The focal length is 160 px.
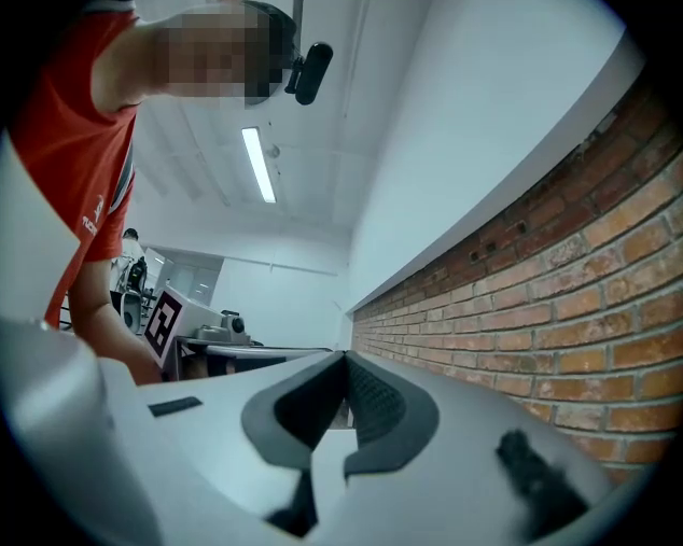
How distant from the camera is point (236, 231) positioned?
2.916 metres

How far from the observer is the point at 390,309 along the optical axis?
1.190m

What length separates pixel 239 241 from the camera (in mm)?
2859

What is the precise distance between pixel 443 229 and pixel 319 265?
2643mm

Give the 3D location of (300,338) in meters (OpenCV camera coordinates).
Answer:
(-0.692, 1.095, 2.538)

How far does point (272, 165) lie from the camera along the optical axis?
83.10 inches

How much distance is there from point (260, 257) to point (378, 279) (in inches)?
98.51

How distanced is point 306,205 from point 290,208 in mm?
377

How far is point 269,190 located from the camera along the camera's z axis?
2.189 m

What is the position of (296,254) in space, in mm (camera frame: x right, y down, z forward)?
(-854, -349, 3006)

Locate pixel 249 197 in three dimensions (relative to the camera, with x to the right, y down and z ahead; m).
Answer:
(-1.876, -1.529, 2.848)

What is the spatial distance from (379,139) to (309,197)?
5.072 ft

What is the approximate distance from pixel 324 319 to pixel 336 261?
1120mm

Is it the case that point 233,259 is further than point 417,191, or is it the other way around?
point 233,259

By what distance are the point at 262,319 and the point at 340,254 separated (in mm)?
1873

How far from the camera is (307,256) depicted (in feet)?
9.933

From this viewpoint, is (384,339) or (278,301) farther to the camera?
(278,301)

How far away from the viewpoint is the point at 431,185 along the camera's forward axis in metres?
0.569

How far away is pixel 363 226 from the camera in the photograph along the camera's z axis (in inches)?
79.41

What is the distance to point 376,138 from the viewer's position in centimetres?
158.6

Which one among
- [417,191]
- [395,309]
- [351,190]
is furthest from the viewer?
[351,190]

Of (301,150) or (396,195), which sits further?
(301,150)

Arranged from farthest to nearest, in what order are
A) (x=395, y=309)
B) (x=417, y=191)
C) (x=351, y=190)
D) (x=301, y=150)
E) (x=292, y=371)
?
(x=351, y=190), (x=301, y=150), (x=395, y=309), (x=417, y=191), (x=292, y=371)
